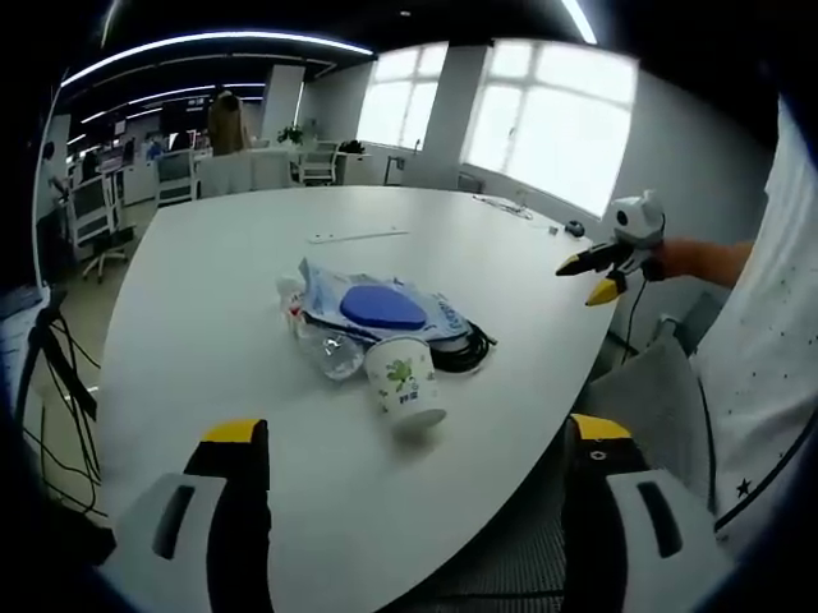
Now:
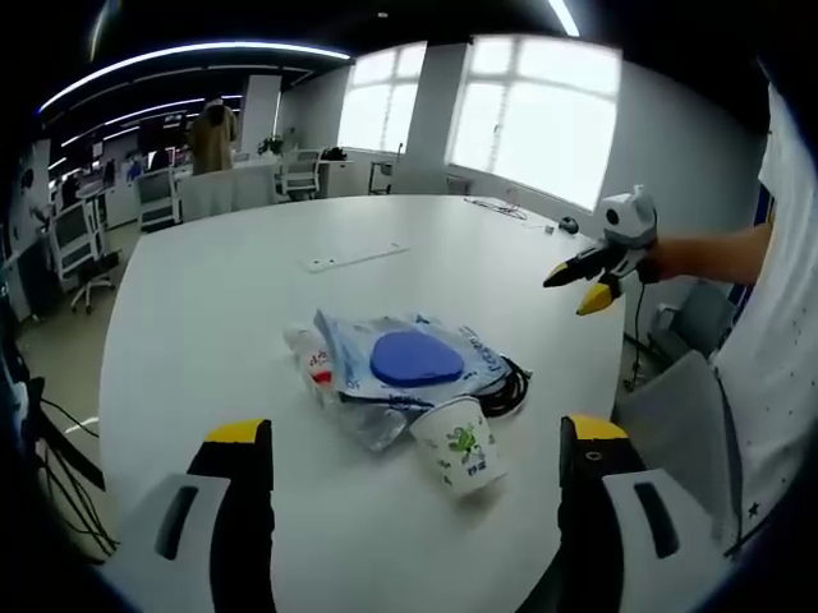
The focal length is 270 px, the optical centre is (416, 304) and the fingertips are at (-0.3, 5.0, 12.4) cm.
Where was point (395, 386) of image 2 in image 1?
[357, 323]
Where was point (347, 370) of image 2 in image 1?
[316, 301]
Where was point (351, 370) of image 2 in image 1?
[320, 303]
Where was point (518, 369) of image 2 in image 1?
[482, 334]
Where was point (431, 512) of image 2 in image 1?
[374, 446]
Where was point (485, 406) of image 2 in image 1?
[441, 360]
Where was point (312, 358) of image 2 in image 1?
[294, 297]
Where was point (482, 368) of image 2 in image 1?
[443, 324]
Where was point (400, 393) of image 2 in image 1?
[359, 327]
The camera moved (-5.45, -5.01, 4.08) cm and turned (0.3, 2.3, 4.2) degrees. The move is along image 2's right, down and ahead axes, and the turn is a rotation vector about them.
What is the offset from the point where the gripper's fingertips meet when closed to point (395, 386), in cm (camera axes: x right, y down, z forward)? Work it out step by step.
In image 1: (357, 323)
Lens distortion: small
Corrected for the turn = (357, 323) rotated by (-0.3, -2.3, -4.2) degrees = (347, 329)
Parallax in y = 329 − 386 = -57 px
Pixels from centre = 329 − 304 = 25 px
Depth = (focal length × move down − pixels from centre × move ahead) / parallax = (270 × (-5.01) − 25 × 4.08) / (-57) = (-1352.7 − 102) / (-57) = -1454.7 / (-57) = 25.5 cm
Right of the camera ≈ -2.1 cm
Down from the camera ≈ 8.0 cm
From the fingertips = (right, down, depth) − fingertips = (-2.1, 8.0, 25.5) − (-0.3, 5.0, 12.4) = (-1.8, 3.0, 13.1) cm
Between the fingers? no
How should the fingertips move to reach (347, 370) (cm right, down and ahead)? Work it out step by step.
In image 1: (316, 301)
Lens distortion: small
Corrected for the turn = (316, 301) rotated by (-0.3, -2.3, -4.2) degrees = (304, 310)
Parallax in y = 310 − 370 = -60 px
Pixels from centre = 310 − 304 = 6 px
Depth = (focal length × move down − pixels from centre × move ahead) / parallax = (270 × (-5.01) − 6 × 4.08) / (-60) = (-1352.7 − 24.48) / (-60) = -1377.18 / (-60) = 23.0 cm
Right of the camera ≈ -6.3 cm
Down from the camera ≈ 6.0 cm
From the fingertips = (right, down, depth) − fingertips = (-6.3, 6.0, 23.0) − (-0.3, 5.0, 12.4) = (-6.0, 1.0, 10.6) cm
Between the fingers? no
